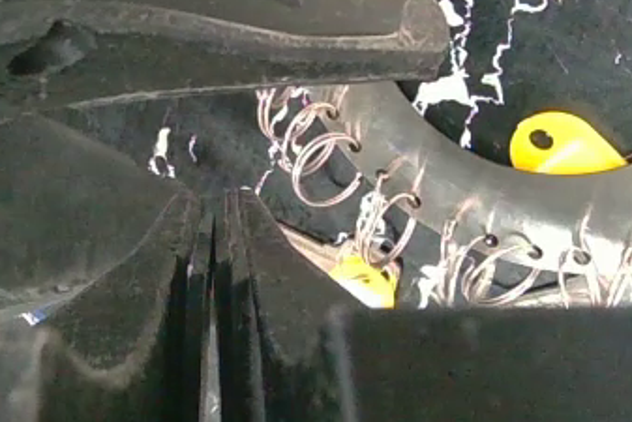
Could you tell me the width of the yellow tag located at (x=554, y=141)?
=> Approximately 15 millimeters.
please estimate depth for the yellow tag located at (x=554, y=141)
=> Approximately 186 millimeters.
